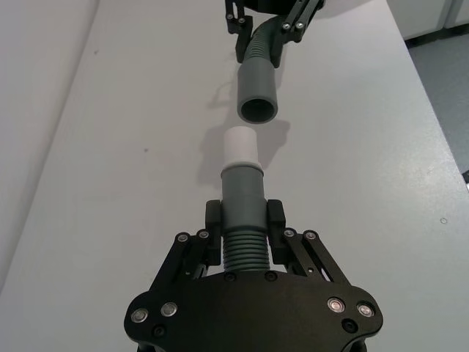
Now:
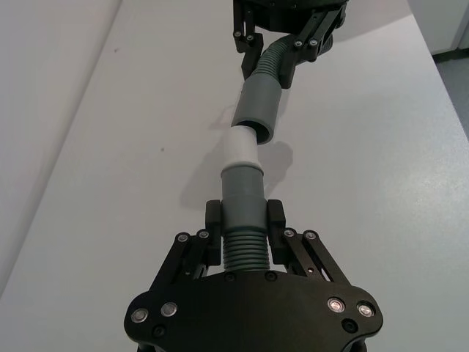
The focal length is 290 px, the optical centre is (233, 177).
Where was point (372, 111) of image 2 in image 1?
[348, 101]
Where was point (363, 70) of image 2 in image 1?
[339, 59]
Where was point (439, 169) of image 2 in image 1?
[413, 154]
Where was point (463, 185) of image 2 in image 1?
[436, 169]
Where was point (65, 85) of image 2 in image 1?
[46, 91]
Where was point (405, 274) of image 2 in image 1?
[381, 259]
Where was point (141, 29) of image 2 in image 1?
[119, 29]
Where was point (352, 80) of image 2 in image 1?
[329, 70]
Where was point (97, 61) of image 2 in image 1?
[77, 64]
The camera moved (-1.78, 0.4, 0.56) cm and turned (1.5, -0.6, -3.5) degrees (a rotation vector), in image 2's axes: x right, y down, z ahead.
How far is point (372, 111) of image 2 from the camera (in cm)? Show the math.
In image 1: (348, 101)
Lens distortion: small
Corrected for the turn = (348, 101) rotated by (-1.5, 0.6, 3.5) degrees = (355, 116)
Shift in x = 355 − 372 = -17 px
Pixels from centre = 355 − 233 = 122 px
Depth = (focal length × move right − pixels from centre × move ahead) ÷ shift = (290 × (-1.78) − 122 × 0.56) ÷ (-17) = (-516.2 − 68.32) ÷ (-17) = -584.52 ÷ (-17) = 34.4 cm
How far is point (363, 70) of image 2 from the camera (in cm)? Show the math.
In image 1: (339, 59)
Lens distortion: small
Corrected for the turn = (339, 59) rotated by (-1.5, 0.6, 3.5) degrees = (348, 74)
Shift in x = 348 − 363 = -15 px
Pixels from centre = 348 − 233 = 115 px
Depth = (focal length × move right − pixels from centre × move ahead) ÷ shift = (290 × (-1.78) − 115 × 0.56) ÷ (-15) = (-516.2 − 64.4) ÷ (-15) = -580.6 ÷ (-15) = 38.7 cm
